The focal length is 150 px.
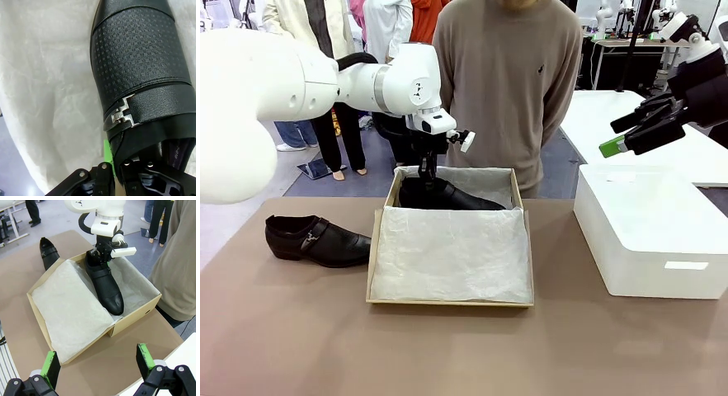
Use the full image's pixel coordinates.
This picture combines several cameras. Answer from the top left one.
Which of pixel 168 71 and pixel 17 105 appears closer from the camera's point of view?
pixel 168 71

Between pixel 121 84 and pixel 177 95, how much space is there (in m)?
0.039

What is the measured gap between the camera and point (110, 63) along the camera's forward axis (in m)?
0.103

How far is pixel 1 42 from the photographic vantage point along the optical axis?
10.9cm

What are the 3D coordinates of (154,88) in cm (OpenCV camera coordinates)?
(3.6, -0.6, 9.0)

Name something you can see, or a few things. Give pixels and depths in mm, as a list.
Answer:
- metal buckle [122,115]: 95 mm

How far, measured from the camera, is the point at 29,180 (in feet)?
4.569

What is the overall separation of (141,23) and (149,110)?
0.208 ft

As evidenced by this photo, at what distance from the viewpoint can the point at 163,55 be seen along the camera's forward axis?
93 mm

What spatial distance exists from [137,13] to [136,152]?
0.331ft

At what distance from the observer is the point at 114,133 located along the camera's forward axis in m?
0.100

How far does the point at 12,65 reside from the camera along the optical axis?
0.119m

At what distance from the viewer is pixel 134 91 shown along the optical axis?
0.094 m

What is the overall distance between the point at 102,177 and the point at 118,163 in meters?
0.017

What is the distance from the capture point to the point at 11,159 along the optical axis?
1318mm

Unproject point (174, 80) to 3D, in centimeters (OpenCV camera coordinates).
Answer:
(5.1, -1.2, 9.0)

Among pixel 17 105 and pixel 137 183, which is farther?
pixel 17 105
